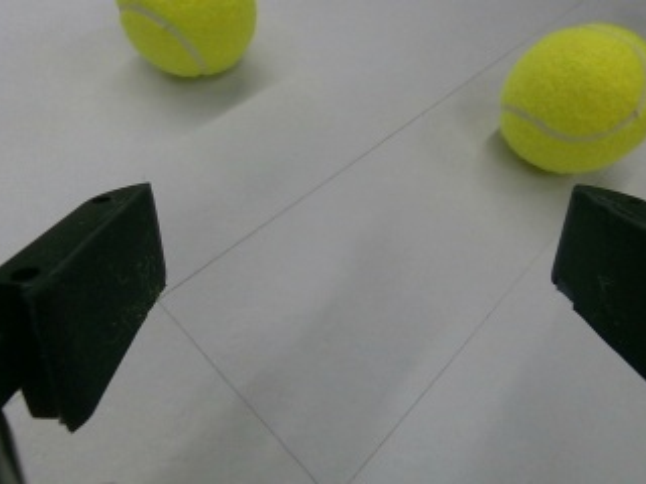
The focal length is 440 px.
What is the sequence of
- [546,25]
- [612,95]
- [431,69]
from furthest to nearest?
1. [546,25]
2. [431,69]
3. [612,95]

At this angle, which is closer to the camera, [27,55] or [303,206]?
[303,206]

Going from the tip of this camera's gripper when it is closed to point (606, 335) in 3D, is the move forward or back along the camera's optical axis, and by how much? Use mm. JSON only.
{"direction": "back", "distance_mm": 27}

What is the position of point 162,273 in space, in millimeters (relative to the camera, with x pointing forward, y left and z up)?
(95, 35, -7)

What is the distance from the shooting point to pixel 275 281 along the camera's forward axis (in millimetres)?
175

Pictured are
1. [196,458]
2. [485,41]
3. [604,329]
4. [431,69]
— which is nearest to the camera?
[604,329]

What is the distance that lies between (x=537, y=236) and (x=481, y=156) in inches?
2.07

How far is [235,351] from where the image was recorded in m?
0.16

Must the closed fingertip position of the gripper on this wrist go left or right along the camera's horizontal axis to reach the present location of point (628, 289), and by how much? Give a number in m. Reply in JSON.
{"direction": "right", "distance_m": 0.047}

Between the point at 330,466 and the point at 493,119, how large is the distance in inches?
7.81

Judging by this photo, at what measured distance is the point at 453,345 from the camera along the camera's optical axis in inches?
6.50

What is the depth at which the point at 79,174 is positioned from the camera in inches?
7.69

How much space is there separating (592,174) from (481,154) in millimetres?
60

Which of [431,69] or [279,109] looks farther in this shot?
[431,69]

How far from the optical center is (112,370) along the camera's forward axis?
7.6 cm

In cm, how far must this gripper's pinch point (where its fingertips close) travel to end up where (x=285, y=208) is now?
9.1

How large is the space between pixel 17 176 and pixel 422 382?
19.0 centimetres

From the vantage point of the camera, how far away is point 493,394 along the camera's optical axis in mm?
156

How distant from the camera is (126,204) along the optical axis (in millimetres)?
83

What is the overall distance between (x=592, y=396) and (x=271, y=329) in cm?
12.1

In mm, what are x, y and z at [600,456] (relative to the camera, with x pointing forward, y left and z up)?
(147, -95, -74)

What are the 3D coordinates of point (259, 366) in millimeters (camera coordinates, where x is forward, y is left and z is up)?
(155, 22, -44)

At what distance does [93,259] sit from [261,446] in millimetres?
95

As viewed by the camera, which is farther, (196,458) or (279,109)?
(279,109)

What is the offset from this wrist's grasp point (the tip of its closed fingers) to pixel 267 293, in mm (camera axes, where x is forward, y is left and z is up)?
(64, 28, -25)

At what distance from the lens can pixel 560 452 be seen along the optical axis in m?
0.15

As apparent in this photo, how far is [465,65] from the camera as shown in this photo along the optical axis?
26.9 centimetres
